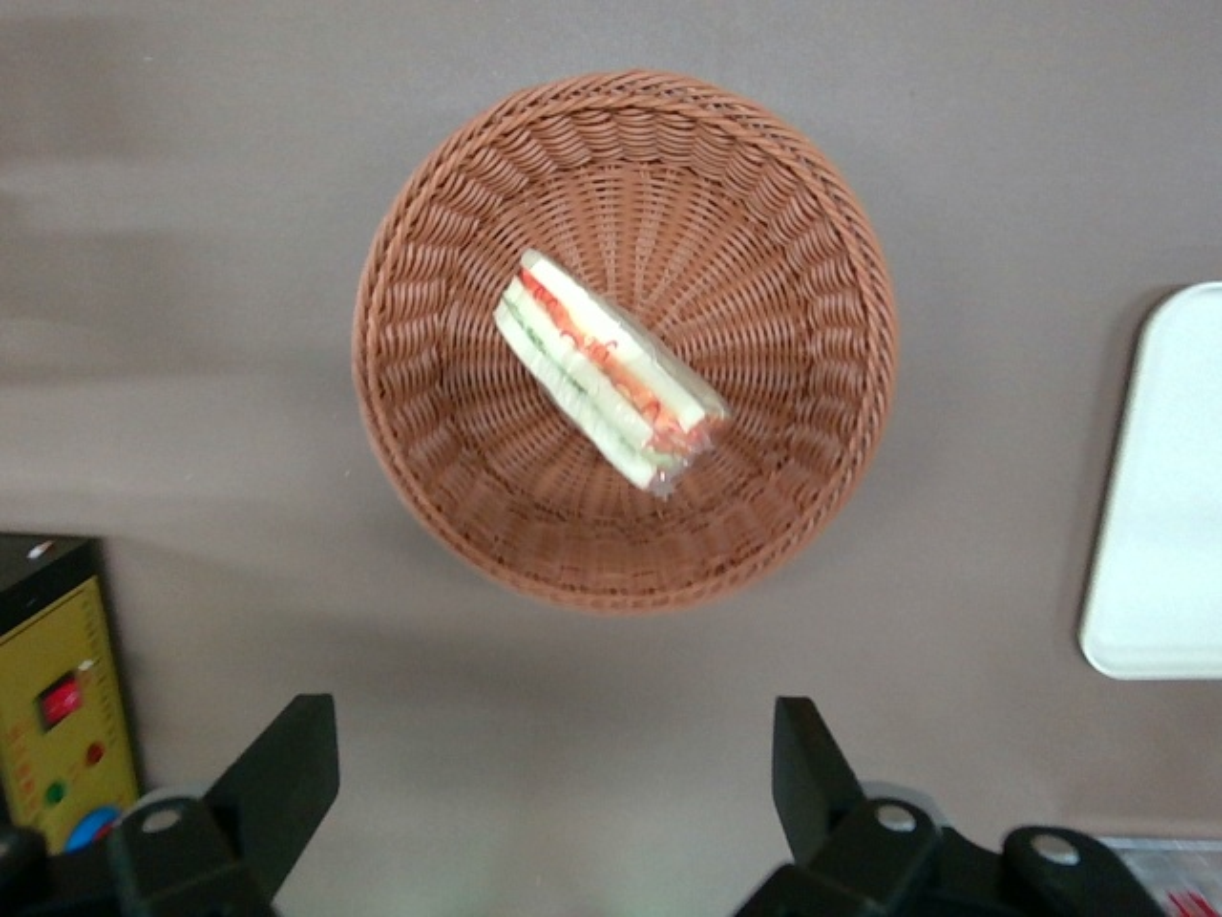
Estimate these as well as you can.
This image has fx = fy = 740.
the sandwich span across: 0.055 m
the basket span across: 0.287 m
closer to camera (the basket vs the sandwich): the sandwich
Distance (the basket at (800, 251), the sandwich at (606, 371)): 0.141 m
